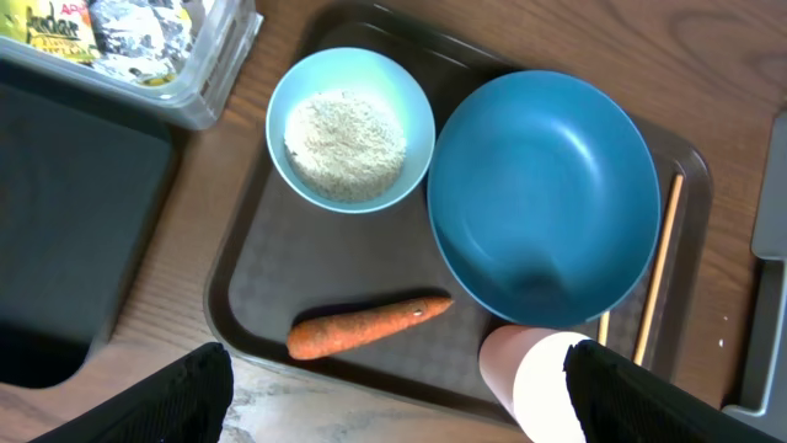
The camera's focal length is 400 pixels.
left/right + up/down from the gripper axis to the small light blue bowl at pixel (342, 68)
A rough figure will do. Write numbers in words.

left: four centimetres and up: four centimetres

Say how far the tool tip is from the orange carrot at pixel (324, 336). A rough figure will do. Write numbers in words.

twenty centimetres

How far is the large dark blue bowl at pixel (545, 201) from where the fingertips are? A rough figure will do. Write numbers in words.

thirty centimetres

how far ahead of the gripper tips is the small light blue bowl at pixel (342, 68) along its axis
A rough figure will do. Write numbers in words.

twenty-five centimetres

